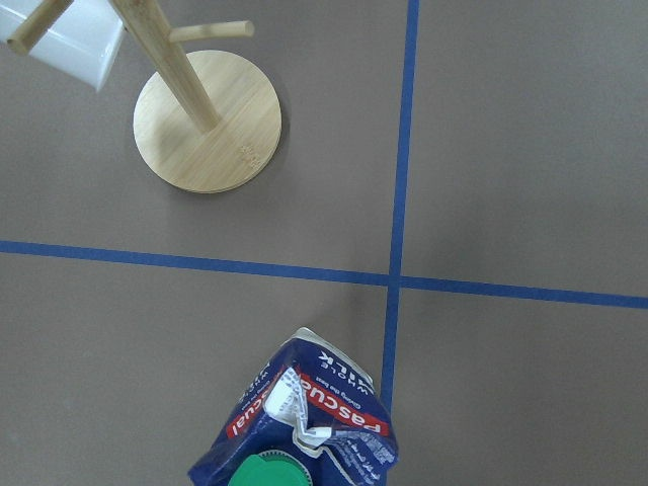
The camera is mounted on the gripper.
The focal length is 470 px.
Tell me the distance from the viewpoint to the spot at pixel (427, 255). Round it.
Around 0.40 m.
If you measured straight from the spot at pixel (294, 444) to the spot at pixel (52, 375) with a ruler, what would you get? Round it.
They're about 0.28 m apart.
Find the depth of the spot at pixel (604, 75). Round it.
Somewhere near 0.42 m.
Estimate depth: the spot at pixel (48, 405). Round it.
I'd estimate 0.39 m.
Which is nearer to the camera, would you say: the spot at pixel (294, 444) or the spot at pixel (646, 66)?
the spot at pixel (294, 444)
